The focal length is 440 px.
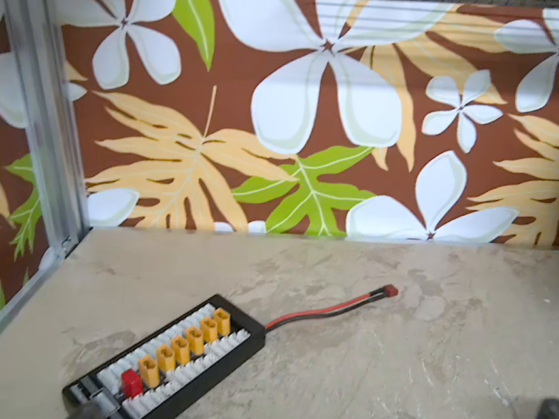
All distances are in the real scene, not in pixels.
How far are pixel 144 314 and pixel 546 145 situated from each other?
0.502 meters

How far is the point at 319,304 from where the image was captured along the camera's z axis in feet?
1.475

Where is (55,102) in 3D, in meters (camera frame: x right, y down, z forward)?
(-0.252, -0.117, 0.524)

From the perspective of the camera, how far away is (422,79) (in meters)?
0.502

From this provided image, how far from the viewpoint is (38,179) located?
55.6 cm

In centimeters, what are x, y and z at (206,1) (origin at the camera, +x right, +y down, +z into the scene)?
(-7.8, -21.8, 48.6)

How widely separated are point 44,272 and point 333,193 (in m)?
0.369

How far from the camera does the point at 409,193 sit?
0.567 meters

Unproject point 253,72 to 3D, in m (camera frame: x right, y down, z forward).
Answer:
(-0.029, -0.152, 0.516)

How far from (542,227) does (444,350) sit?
290 millimetres

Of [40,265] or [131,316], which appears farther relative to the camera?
[40,265]

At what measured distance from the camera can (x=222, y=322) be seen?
0.392 metres

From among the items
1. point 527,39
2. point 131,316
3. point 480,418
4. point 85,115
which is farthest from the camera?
point 85,115

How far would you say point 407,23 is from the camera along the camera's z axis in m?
0.476

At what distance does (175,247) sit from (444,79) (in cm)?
37.0

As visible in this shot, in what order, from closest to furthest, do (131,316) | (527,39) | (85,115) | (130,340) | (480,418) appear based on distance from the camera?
(480,418)
(130,340)
(131,316)
(527,39)
(85,115)

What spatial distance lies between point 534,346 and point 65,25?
0.583 m

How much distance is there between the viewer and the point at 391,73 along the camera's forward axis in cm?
50.2

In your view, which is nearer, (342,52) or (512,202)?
(342,52)

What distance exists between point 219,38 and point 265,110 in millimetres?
92

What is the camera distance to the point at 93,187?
60.0cm

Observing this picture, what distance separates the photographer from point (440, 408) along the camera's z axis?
342 millimetres

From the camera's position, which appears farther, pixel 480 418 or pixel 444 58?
pixel 444 58
